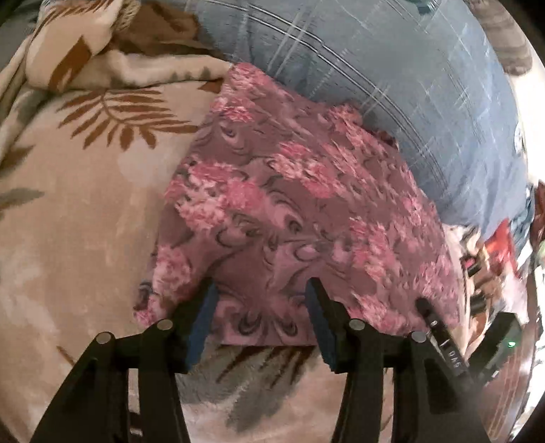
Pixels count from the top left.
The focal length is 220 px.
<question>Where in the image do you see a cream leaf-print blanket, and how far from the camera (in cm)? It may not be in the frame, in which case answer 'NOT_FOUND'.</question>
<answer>(77, 207), 8.8 cm</answer>
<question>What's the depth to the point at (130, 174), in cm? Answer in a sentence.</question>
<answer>The camera is 11.5 cm from the point at (130, 174).</answer>
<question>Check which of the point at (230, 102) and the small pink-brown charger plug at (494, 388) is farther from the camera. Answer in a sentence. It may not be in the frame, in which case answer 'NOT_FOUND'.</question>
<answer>NOT_FOUND</answer>
